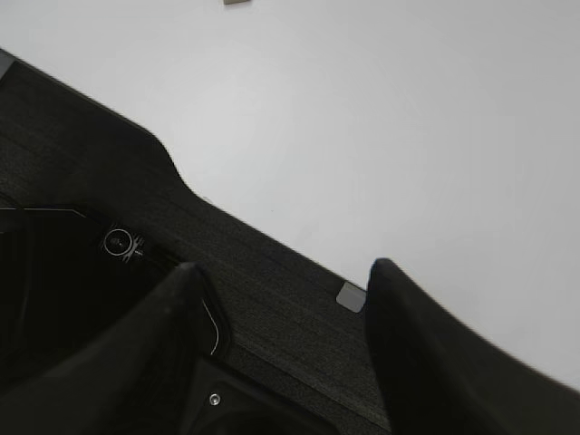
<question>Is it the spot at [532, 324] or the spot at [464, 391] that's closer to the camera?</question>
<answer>the spot at [464, 391]</answer>
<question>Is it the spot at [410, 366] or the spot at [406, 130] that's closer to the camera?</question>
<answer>the spot at [410, 366]</answer>
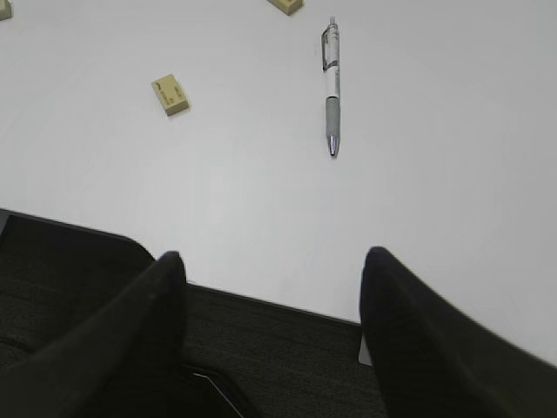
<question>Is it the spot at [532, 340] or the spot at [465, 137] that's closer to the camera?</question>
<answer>the spot at [532, 340]</answer>
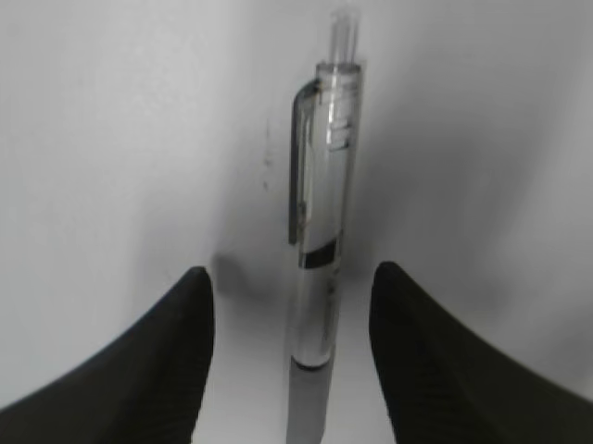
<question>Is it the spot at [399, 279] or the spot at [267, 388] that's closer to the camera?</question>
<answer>the spot at [399, 279]</answer>
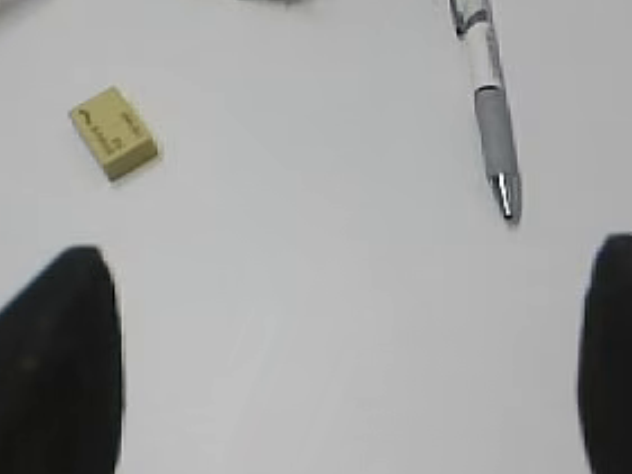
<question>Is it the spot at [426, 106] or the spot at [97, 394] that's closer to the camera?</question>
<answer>the spot at [97, 394]</answer>
